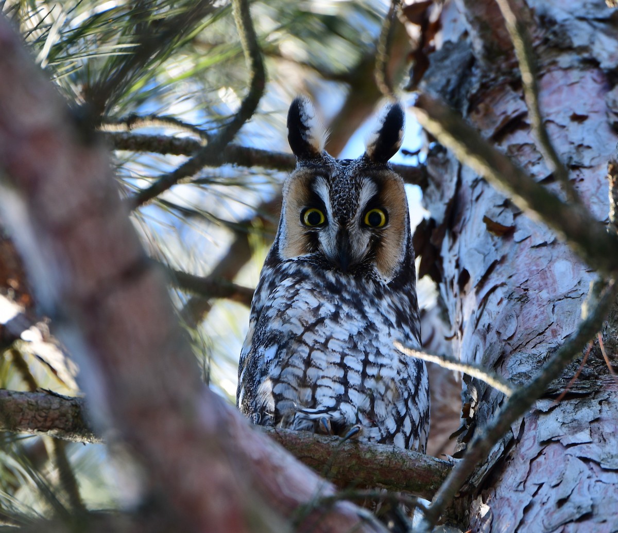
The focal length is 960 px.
<question>What's the 3D distance the owl at (338, 297) to the spot at (487, 303) in cm? Roughly is fine.</question>
<answer>15 cm.</answer>
<question>So how far away from us is the owl at (338, 297) in this picture in cm? Roughly is fine.</question>
<answer>99 cm.</answer>
<question>depth from camera for the pine branch at (228, 154)
Give it in cm. Roughly is fine.</question>
<answer>104 cm.</answer>
<question>Would you say the spot at (487, 303) sits under 60 cm away from the camera?</question>
<answer>No.</answer>
